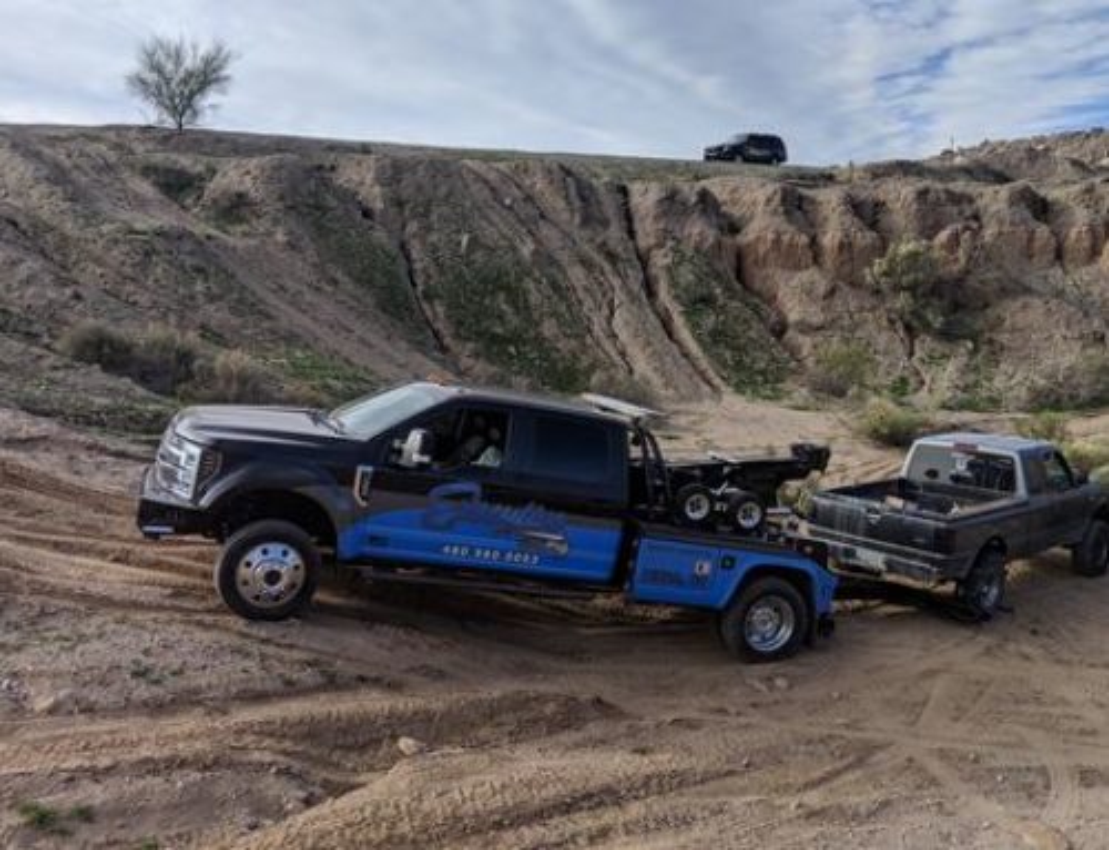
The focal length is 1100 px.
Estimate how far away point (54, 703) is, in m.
6.066
